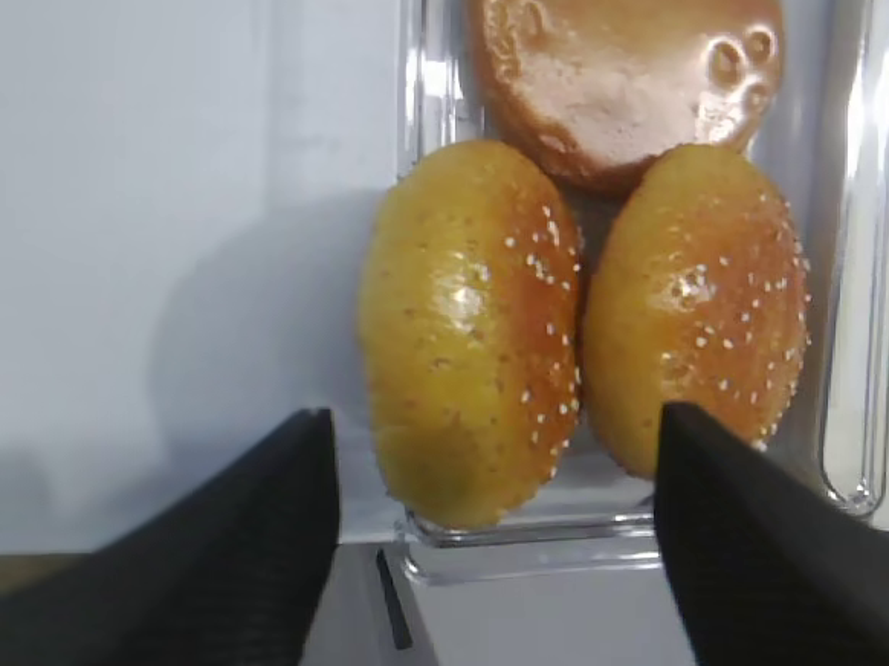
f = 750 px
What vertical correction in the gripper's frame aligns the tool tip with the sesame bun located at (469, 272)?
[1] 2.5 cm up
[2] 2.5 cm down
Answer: 1
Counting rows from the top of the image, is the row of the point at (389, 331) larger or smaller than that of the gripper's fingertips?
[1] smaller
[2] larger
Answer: 1
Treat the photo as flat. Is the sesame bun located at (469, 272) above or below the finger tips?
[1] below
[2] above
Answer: 2
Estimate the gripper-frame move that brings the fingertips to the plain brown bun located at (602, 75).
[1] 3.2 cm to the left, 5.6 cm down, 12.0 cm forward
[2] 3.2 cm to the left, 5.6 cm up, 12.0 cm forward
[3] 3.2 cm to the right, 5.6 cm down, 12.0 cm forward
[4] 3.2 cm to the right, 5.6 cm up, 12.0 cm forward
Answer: 4
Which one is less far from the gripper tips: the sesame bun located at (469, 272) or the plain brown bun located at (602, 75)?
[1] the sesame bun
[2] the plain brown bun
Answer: 1
